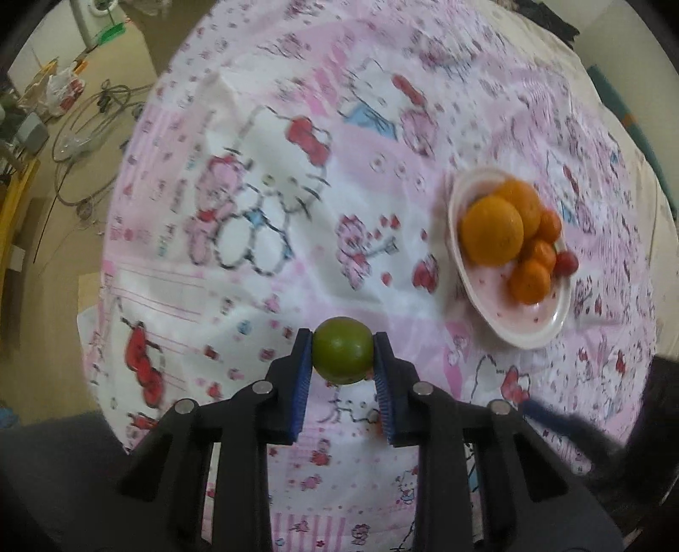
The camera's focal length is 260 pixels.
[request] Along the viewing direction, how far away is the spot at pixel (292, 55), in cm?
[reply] 20.1 cm
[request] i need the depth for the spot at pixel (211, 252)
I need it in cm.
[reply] 15.5 cm
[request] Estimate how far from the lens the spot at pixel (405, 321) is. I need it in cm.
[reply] 19.3 cm
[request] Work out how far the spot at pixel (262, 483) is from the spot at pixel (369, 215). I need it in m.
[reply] 0.182 m
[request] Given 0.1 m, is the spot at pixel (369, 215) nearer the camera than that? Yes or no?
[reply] no
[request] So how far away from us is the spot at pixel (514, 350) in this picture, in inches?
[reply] 8.4 in
